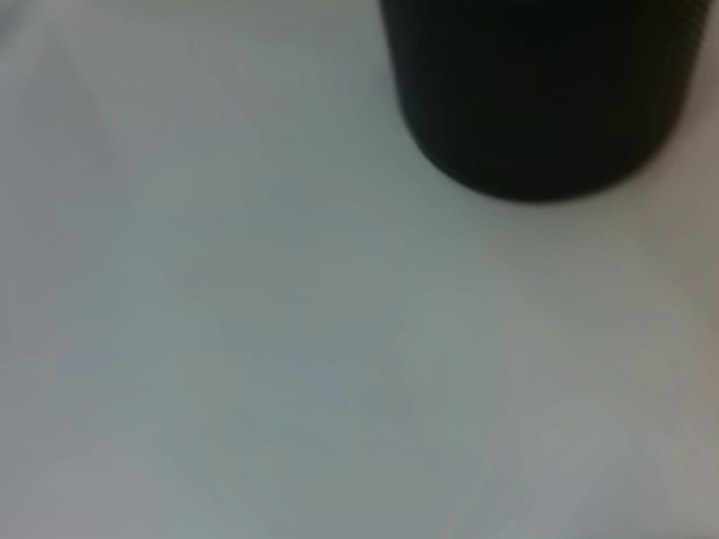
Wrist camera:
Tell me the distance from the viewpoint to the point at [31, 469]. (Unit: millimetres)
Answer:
That's 296 mm.
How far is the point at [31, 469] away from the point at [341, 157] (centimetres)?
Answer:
11.5 cm
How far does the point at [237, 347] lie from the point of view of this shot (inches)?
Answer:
It's roughly 11.9 in from the lens.
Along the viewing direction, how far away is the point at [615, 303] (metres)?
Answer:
That's 0.292 m.
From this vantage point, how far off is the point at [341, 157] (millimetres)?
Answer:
Maybe 318 mm.
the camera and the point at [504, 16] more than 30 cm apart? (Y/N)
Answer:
N
